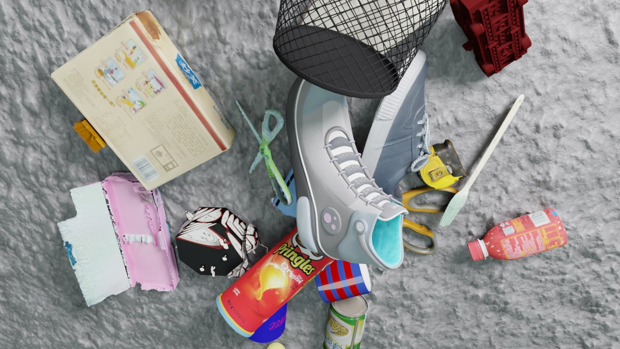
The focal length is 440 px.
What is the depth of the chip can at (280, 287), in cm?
68.9
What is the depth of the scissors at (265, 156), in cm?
62.0
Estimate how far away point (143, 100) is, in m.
0.597
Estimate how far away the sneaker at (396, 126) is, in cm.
60.3
